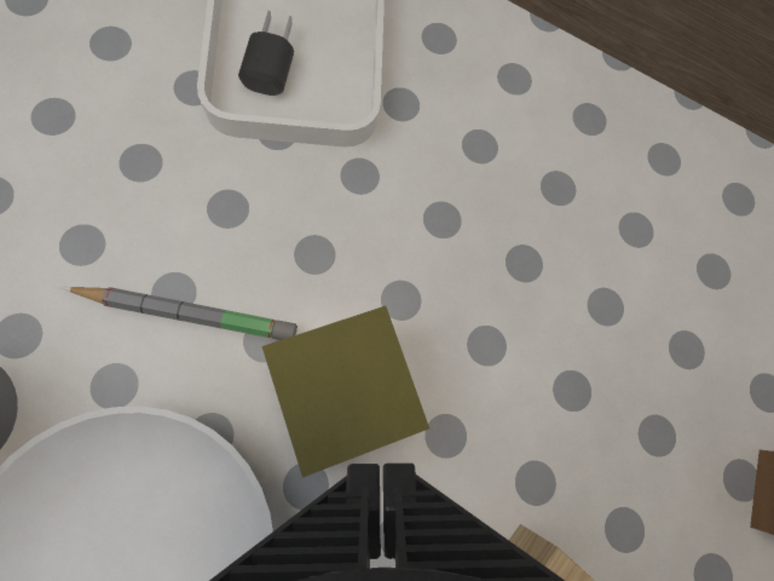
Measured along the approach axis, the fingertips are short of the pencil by 149 mm.
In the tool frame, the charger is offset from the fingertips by 61 mm to the left, 107 mm up and 217 mm forward.
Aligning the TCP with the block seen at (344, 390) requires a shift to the left.
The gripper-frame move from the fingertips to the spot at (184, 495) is 96 mm to the left, 96 mm down and 105 mm forward.
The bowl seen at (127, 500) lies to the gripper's left.
